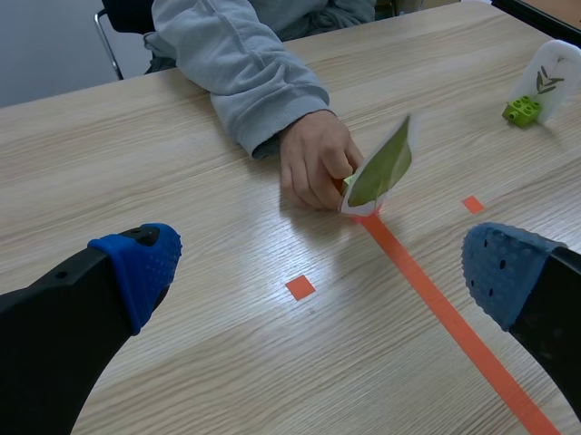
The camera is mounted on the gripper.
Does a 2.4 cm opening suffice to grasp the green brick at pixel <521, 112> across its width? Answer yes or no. no
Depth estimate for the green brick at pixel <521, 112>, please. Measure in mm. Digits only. 436
